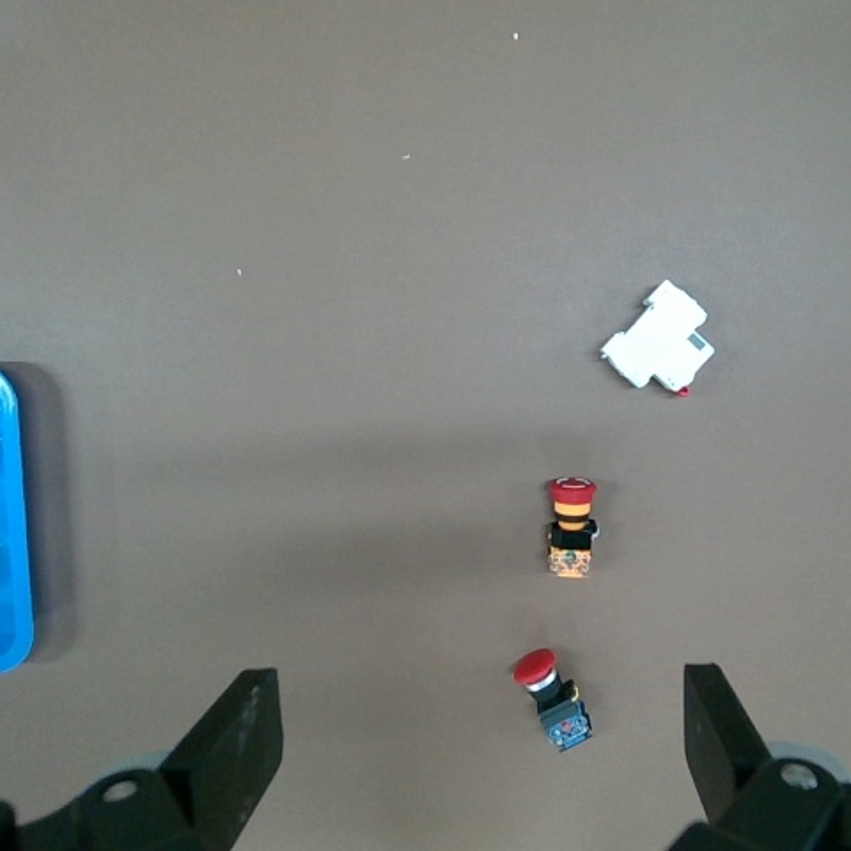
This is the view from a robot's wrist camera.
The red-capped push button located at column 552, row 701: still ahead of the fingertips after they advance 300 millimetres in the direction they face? Yes
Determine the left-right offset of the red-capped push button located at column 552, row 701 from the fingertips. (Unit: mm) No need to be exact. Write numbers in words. Thirty-five millimetres to the right
